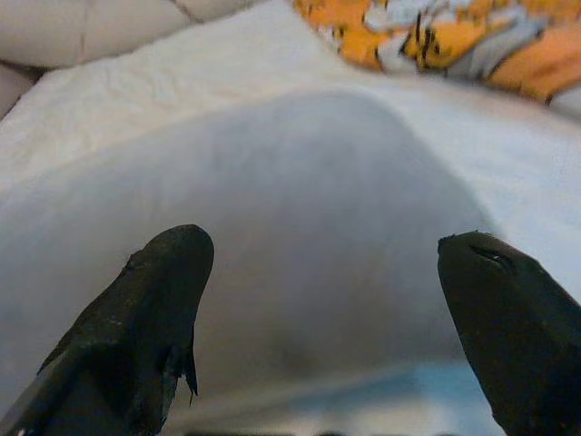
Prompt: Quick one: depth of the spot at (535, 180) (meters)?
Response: around 0.357m

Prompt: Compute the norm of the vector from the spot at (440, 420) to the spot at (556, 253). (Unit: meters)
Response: around 0.168m

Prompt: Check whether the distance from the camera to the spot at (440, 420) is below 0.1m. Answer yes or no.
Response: no

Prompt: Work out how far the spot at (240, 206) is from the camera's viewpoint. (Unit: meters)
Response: around 0.194m

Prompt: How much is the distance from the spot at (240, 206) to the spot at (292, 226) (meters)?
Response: around 0.030m

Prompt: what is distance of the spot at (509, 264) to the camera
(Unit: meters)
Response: around 0.075m

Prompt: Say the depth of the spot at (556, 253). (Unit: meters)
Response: around 0.304m

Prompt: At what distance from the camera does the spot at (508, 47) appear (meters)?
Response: around 0.418m

